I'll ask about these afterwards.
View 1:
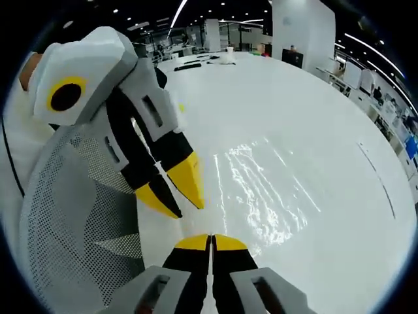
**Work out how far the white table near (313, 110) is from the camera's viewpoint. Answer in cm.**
Around 31.7 cm

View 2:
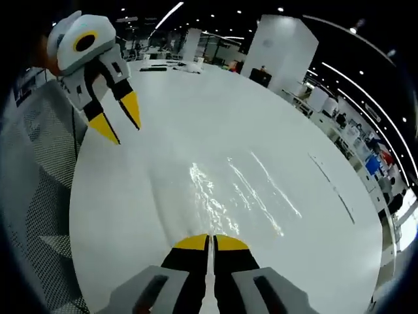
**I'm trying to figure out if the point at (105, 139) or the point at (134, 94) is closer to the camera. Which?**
The point at (134, 94)

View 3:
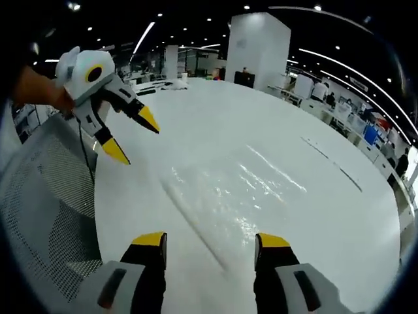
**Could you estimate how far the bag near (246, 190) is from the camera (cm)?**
Around 21.4 cm

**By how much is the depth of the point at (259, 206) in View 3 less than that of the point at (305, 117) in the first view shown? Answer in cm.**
9.9 cm

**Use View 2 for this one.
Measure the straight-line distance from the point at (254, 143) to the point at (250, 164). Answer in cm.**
Around 7.4 cm

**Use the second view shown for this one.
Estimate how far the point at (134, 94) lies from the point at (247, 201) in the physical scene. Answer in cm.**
Around 21.1 cm

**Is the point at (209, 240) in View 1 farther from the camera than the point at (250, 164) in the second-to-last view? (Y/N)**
N

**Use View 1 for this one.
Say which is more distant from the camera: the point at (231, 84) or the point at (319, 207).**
The point at (231, 84)

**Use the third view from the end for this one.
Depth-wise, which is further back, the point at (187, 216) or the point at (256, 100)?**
The point at (256, 100)

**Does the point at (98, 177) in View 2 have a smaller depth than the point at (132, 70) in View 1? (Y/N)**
N

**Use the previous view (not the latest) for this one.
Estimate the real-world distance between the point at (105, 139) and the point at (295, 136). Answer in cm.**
Around 54.2 cm

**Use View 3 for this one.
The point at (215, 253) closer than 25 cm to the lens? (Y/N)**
Y

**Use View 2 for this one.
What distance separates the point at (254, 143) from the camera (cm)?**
Around 29.6 cm

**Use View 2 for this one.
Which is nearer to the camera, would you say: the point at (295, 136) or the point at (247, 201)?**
The point at (247, 201)

